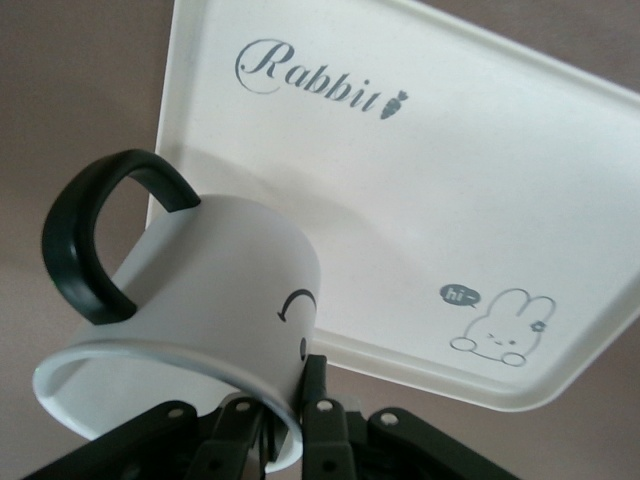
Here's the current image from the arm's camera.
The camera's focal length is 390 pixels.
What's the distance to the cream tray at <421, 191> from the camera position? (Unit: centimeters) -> Estimated at 22 centimeters.
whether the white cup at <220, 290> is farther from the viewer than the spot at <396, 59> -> No.
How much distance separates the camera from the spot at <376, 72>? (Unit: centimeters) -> Maybe 19 centimeters.
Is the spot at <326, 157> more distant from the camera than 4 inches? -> Yes.
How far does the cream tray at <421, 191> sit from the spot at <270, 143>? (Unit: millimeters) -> Somewhere around 88 millimeters.
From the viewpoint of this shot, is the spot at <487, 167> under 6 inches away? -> No.
